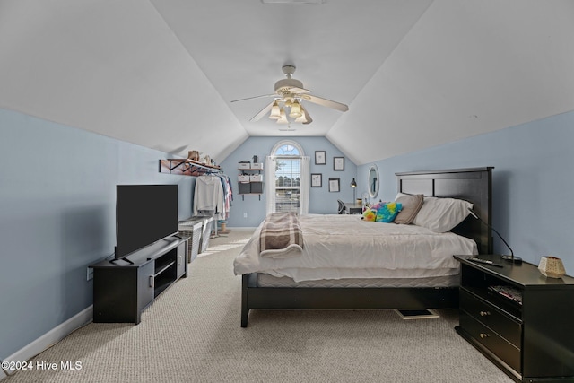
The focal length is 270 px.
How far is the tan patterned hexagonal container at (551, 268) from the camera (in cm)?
175.8
